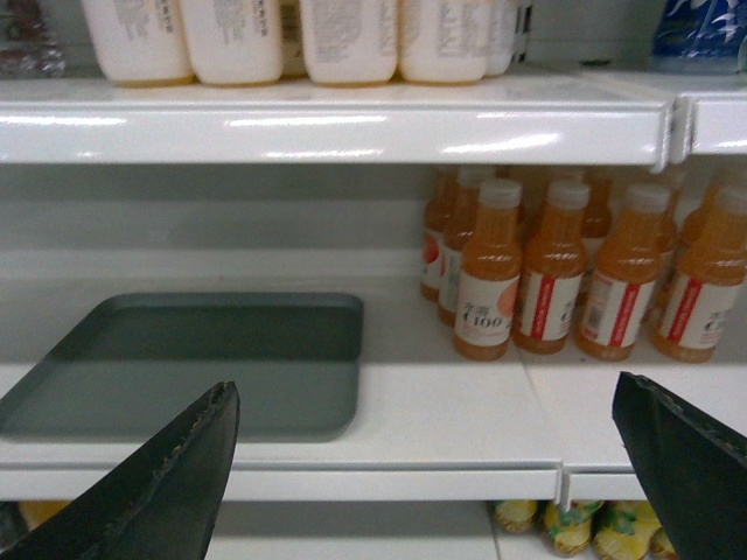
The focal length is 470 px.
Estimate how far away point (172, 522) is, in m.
0.074
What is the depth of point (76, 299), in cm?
64.9
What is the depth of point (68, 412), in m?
0.456
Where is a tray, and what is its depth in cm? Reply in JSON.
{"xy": [222, 368], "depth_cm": 51.4}
